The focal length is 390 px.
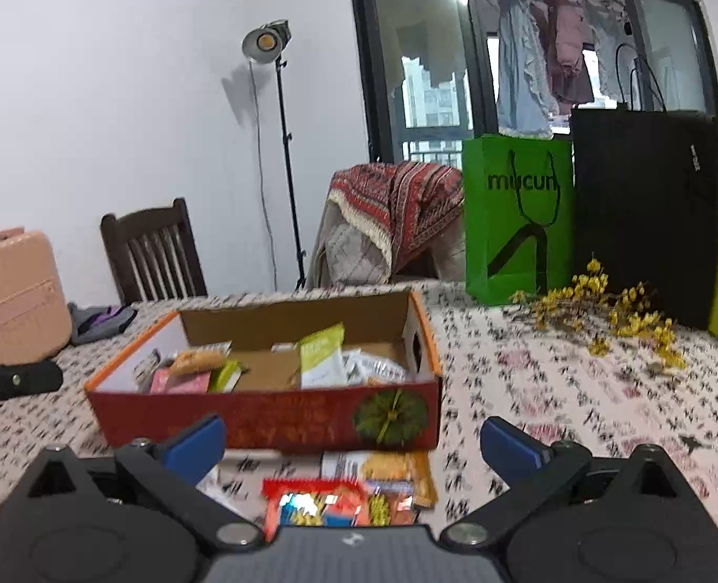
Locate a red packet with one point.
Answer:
(317,505)

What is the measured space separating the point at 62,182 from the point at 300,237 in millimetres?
1228

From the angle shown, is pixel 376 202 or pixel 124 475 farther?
pixel 376 202

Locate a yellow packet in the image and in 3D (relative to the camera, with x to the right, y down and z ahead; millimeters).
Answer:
[396, 468], at (28, 131, 271)

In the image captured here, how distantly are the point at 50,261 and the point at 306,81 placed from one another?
155.5 centimetres

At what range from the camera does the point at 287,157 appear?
1.728 metres

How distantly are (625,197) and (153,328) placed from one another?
0.682 m

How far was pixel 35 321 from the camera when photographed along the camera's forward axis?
20.20 inches

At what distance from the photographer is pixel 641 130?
0.431 metres

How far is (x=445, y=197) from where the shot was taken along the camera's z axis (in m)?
1.160

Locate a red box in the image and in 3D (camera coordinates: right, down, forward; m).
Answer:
[269,421], at (-0.070, 0.101, 0.290)

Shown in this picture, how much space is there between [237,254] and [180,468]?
1.720m

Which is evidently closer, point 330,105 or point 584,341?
point 584,341

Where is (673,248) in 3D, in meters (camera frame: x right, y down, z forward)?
(0.462, -0.077, 0.438)

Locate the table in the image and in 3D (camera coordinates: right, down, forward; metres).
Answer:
(564, 394), at (0.209, 0.100, 0.347)

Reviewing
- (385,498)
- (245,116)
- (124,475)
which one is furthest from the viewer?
(245,116)

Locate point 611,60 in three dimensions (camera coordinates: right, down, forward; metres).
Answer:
(1.839, -1.758, 2.060)

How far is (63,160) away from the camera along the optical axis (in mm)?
740

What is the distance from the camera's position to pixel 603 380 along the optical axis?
0.358 m

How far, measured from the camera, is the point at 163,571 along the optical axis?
0.127 ft

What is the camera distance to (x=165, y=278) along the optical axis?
3.711 ft
